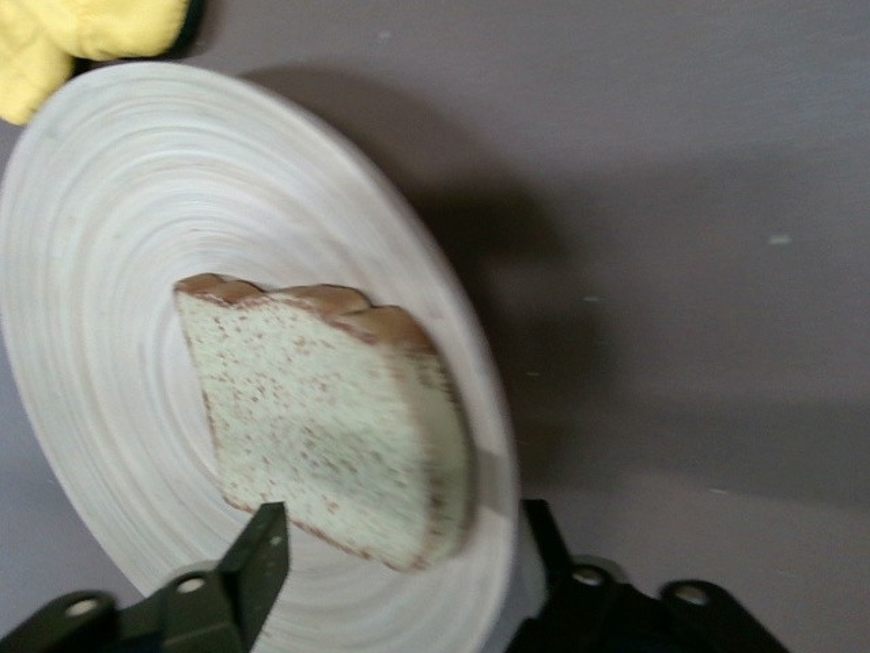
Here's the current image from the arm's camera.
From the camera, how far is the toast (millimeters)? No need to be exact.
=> 204
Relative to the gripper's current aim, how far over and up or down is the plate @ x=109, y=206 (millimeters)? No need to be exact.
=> left 140 / up 107
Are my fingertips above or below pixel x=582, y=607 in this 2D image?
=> Above.
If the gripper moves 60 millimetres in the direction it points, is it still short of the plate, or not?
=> Yes.
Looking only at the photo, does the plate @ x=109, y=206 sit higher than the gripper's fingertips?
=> Yes.
